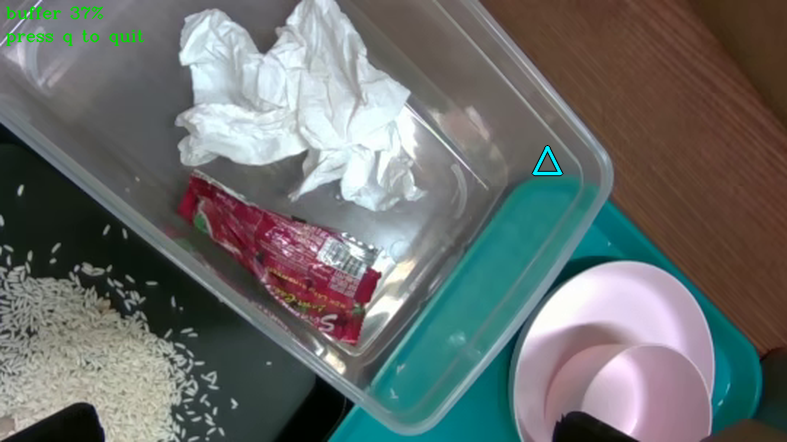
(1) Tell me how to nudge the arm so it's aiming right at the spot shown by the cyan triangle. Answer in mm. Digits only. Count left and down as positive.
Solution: (-128, -5)
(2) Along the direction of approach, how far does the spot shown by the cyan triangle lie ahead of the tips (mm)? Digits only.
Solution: 206
